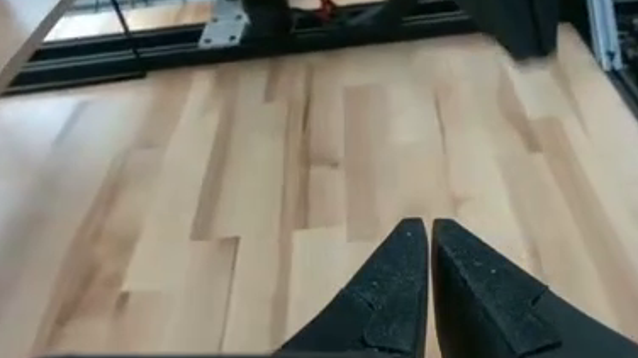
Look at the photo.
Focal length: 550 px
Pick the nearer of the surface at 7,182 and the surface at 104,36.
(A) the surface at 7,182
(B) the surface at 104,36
(A) the surface at 7,182
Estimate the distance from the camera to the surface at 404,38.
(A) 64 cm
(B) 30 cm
(A) 64 cm
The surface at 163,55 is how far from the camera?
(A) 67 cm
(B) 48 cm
(A) 67 cm
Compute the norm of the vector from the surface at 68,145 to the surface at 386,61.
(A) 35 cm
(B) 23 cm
(A) 35 cm
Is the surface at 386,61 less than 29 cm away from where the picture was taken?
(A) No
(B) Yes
(A) No
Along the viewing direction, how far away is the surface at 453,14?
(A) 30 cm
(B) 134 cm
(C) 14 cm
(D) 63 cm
(D) 63 cm
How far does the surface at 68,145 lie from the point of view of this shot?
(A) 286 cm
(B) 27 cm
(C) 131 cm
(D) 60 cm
(D) 60 cm
